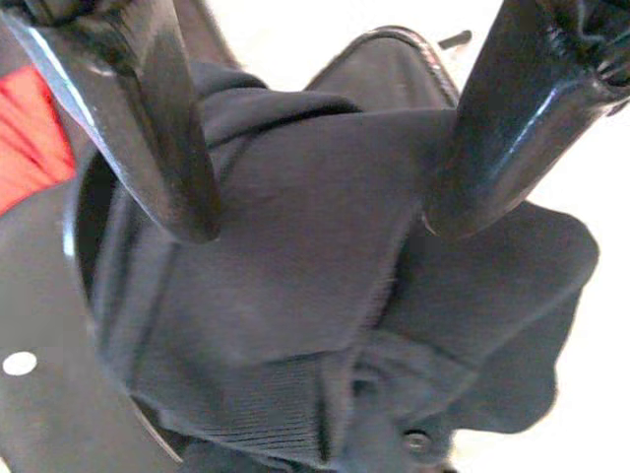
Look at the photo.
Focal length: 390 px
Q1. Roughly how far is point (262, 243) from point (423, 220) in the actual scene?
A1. Roughly 4 cm

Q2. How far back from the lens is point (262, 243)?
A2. Roughly 10 cm

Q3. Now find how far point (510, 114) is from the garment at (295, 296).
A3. Roughly 6 cm

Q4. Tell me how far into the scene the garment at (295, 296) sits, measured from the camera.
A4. Roughly 10 cm

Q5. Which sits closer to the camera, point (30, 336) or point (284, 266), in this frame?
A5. Point (284, 266)

